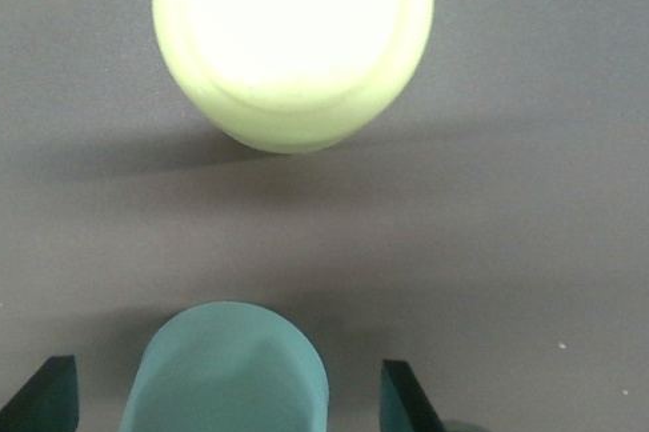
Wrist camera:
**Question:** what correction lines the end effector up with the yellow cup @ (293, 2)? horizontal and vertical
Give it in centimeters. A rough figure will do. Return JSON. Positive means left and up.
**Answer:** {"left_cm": -2, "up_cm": 10}

